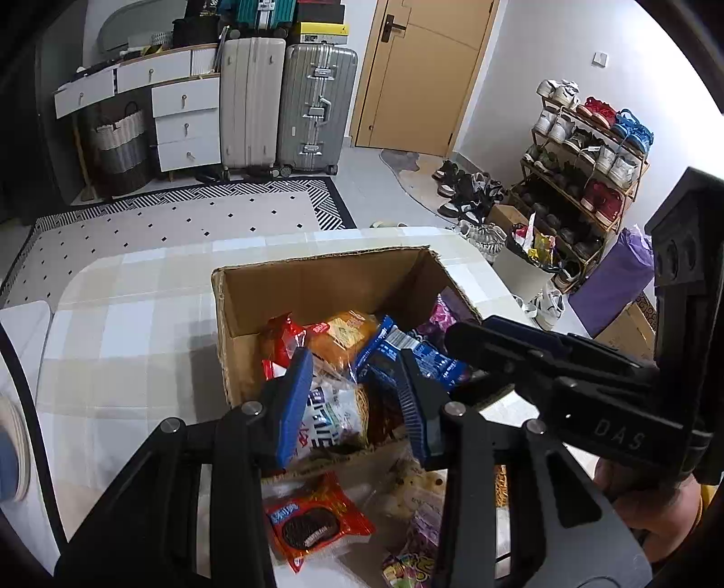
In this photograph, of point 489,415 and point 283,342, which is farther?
point 489,415

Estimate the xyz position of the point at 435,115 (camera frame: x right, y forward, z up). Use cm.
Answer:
(73.2, 217.7, 159.0)

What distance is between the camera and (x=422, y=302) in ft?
0.990

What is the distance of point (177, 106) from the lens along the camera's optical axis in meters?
1.070

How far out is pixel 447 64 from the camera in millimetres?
1764

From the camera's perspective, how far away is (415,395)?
84 millimetres

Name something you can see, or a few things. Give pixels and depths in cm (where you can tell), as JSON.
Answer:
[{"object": "loaded shoe rack", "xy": [588, 149]}, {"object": "open cardboard box", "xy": [317, 281], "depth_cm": 27.4}, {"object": "orange packet", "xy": [344, 335], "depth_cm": 25.9}, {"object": "red cookie packet", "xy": [317, 525]}, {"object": "white noodle pack", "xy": [331, 407], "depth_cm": 21.1}, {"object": "checked table", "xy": [122, 326], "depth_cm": 27.1}]

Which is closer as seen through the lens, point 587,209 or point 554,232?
point 587,209

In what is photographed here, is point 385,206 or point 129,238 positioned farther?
point 385,206

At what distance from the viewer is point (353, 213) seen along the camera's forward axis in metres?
1.495

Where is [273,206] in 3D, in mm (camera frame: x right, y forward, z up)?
(-453, 1416, 431)

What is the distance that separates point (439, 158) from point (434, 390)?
284.9cm

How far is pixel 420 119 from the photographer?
2.178 meters

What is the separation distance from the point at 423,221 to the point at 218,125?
4.472 ft

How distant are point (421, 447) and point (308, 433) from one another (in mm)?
160

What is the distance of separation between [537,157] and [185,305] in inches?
81.78

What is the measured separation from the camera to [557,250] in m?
1.453

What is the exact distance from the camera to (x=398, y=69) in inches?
69.08
